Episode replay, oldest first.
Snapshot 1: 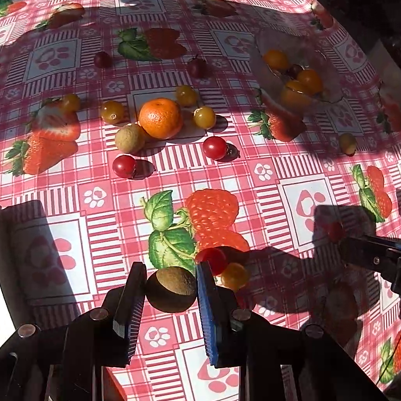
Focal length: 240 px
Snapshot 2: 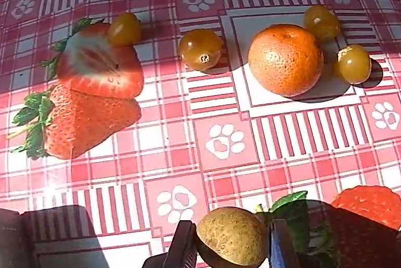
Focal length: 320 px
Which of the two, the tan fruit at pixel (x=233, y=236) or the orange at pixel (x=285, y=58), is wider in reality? the orange
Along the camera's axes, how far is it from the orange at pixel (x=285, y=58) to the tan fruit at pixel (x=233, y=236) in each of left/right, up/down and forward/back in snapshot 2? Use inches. 1.0 in to the left; 2.8 in down; 1.6 in back
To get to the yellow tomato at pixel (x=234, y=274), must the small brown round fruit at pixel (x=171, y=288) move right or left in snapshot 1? right
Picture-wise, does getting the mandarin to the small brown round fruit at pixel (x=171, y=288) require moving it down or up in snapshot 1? down
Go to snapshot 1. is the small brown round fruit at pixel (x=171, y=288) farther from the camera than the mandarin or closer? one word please closer
